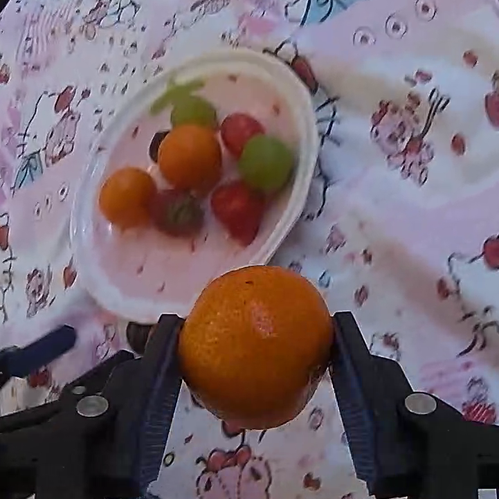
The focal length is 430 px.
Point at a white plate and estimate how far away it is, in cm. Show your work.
Location: (140, 273)
Edges: (106, 308), (280, 61)
Span in pixels = √((280 - 106)² + (308 - 61)²) = 302 px
Actual span ≈ 19.4 cm
Distance from the camera = focal length × actual span / span in pixels = 430 × 19.4 / 302 = 27.6 cm
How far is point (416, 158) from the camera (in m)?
0.213
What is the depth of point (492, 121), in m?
0.189
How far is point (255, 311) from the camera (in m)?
0.101
